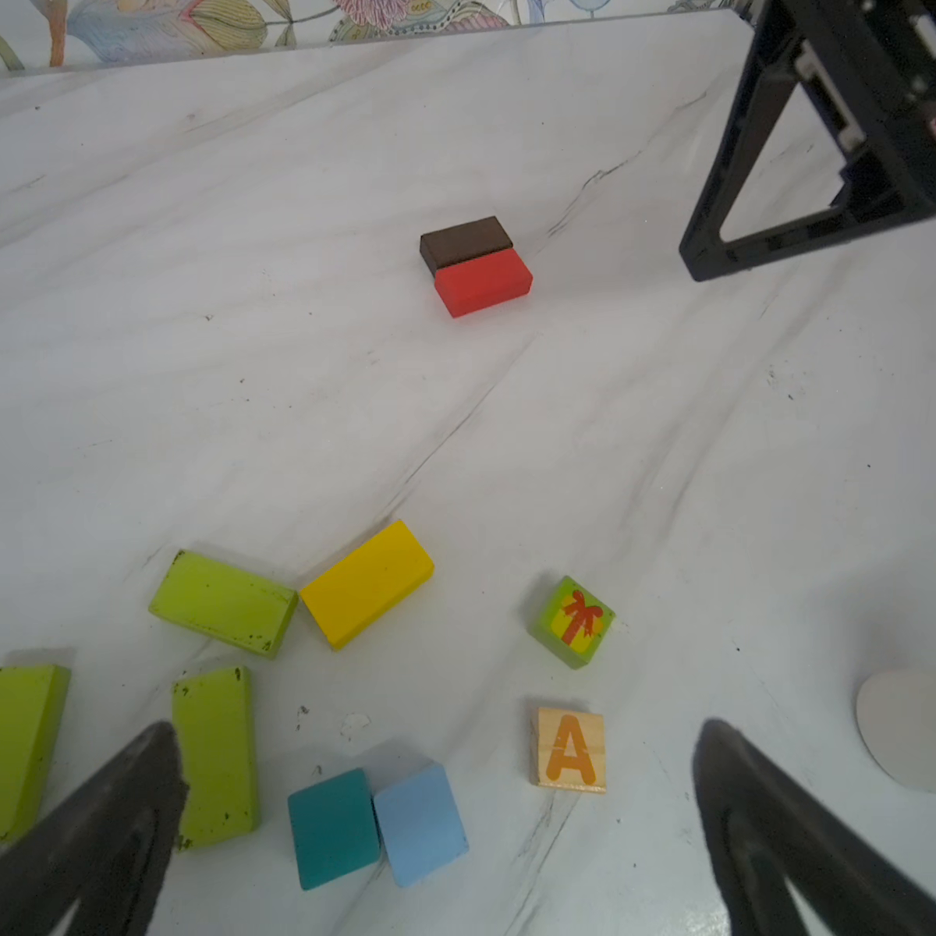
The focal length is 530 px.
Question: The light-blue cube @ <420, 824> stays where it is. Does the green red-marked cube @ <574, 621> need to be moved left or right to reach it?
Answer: left

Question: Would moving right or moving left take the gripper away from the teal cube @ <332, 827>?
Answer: right

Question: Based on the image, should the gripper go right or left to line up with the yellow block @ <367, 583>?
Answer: left

